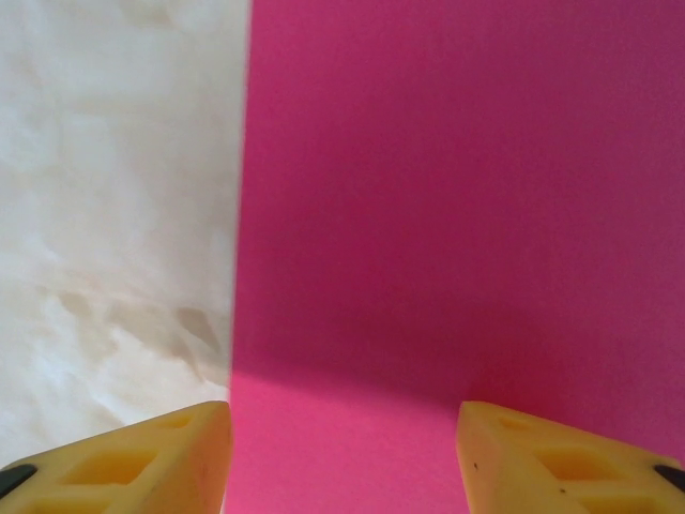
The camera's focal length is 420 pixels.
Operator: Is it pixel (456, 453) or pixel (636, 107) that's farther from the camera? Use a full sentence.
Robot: Of pixel (456, 453) and pixel (636, 107), the camera is farther from pixel (456, 453).
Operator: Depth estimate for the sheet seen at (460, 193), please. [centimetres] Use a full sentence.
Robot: The range from the camera to the sheet seen at (460, 193) is 8.2 cm.
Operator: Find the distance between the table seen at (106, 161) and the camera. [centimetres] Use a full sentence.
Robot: The table seen at (106, 161) has a depth from the camera of 9.9 cm.
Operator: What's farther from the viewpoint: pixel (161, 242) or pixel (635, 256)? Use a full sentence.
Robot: For pixel (161, 242) versus pixel (635, 256), the deeper object is pixel (161, 242).
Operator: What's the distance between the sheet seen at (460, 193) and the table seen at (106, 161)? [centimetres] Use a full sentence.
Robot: Measured point to point, the sheet seen at (460, 193) and the table seen at (106, 161) are 8.1 cm apart.
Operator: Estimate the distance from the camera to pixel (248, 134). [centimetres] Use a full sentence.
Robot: The camera depth at pixel (248, 134) is 8.9 cm.
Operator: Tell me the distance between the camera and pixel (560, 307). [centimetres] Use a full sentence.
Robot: From the viewpoint of this photo, pixel (560, 307) is 8.4 cm away.
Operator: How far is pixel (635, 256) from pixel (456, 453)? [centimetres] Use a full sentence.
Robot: The estimated distance from pixel (456, 453) to pixel (635, 256) is 5.7 cm.
